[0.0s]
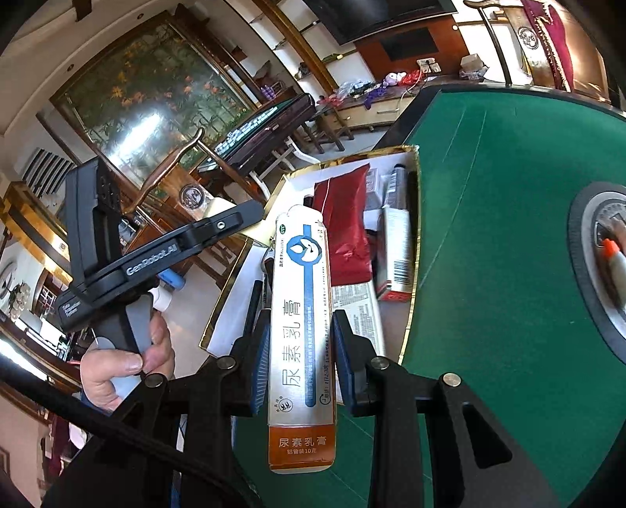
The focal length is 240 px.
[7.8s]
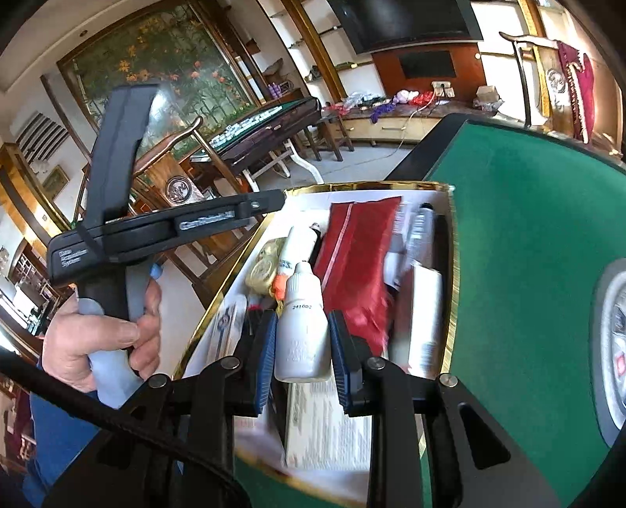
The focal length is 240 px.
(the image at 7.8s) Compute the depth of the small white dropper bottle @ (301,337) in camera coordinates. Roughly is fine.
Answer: Depth: 10 cm.
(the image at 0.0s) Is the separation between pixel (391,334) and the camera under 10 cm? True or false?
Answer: False.
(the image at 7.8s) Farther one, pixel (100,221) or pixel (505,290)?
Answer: Pixel (505,290) is deeper.
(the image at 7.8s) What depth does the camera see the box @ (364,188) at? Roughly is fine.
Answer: Depth: 29 cm.
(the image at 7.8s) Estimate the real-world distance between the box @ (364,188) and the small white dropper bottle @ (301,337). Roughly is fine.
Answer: Straight line: 24 cm.
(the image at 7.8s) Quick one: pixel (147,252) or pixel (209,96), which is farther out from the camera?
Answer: Pixel (209,96) is further.
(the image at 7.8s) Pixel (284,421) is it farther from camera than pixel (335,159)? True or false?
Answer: False.
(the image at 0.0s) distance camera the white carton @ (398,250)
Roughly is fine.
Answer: Maybe 20 cm.
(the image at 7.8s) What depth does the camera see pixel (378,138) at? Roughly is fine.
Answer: Around 197 cm.
